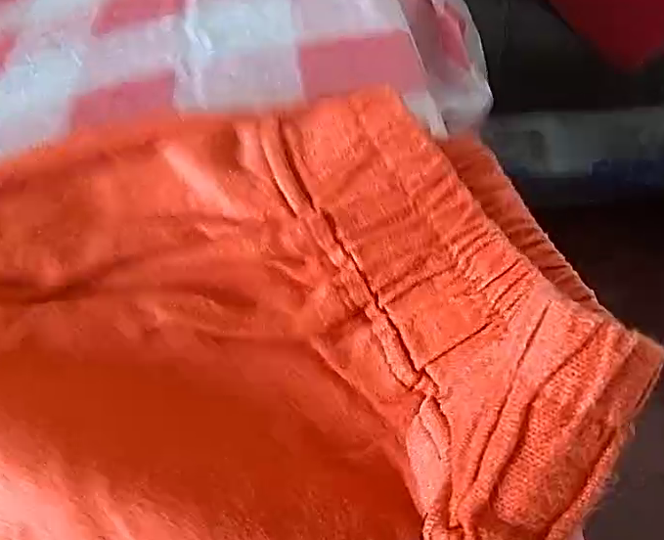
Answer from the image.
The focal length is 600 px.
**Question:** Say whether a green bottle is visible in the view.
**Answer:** No, there isn't one.

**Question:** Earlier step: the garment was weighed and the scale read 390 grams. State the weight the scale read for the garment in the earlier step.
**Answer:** 390 grams

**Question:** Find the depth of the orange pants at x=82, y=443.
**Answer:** about 136 mm

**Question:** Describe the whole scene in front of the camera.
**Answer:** A bright orange garment with a gathered, elastic-looking band fills most of the view. Behind it at the top left is a red and white checked material with a shiny surface. The background on the right is mostly dark, with a patch of red in the top corner.

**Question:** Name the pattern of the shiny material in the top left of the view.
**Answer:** Red and white checks

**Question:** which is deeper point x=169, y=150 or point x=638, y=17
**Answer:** point x=638, y=17

